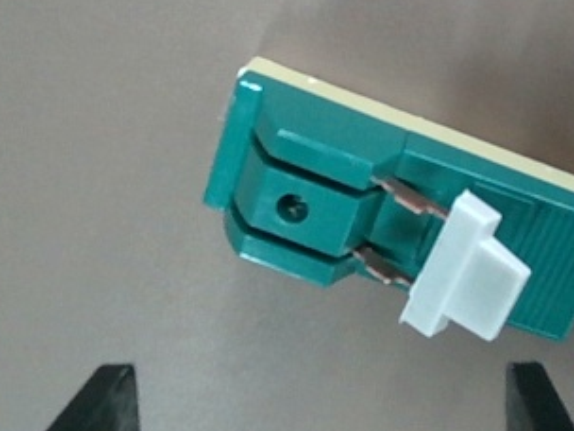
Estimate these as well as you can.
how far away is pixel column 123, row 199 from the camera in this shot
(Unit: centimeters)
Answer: 26.1cm
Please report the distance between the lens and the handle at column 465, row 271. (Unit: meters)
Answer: 0.185m
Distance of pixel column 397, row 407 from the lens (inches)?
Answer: 10.7in
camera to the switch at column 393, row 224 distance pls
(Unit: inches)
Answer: 8.2in
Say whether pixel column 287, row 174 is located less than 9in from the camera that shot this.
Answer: Yes
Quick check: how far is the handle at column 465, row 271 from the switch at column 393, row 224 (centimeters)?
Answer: 3.0cm
